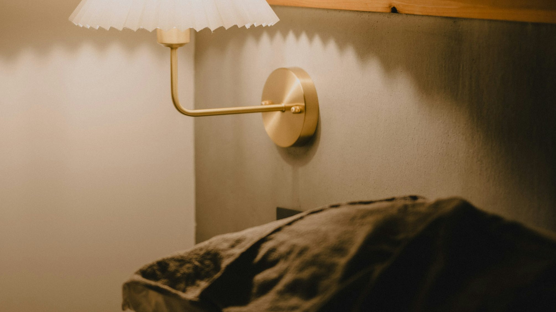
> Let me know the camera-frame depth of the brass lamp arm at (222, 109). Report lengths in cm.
approx. 125.8 cm
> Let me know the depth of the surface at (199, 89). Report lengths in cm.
approx. 147.6 cm
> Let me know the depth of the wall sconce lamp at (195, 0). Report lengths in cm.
approx. 117.3 cm
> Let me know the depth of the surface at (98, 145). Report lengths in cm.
approx. 141.3 cm
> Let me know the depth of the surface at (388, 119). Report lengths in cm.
approx. 115.3 cm
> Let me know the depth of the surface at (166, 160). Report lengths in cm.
approx. 145.7 cm
